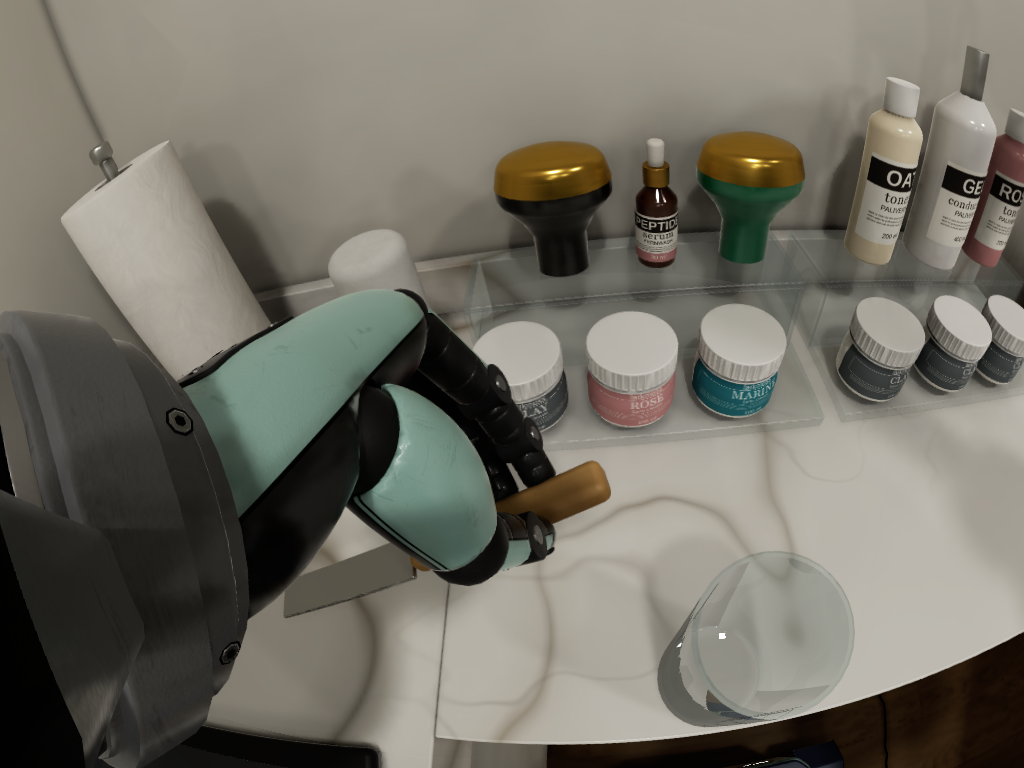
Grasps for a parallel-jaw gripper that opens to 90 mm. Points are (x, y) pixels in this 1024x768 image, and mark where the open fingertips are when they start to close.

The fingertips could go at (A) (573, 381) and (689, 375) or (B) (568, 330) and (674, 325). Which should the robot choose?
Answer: A

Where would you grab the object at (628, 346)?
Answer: [[574, 370], [688, 372]]

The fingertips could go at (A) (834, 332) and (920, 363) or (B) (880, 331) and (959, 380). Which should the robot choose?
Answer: A

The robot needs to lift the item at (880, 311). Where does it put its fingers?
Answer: [[836, 326], [920, 375]]

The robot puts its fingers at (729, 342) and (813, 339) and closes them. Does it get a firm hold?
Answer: No

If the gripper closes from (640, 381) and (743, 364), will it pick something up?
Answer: No

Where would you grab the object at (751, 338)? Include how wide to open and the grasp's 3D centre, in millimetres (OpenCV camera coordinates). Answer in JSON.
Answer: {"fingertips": [[683, 349], [790, 377]], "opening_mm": 88, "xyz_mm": [173, -16, 340]}

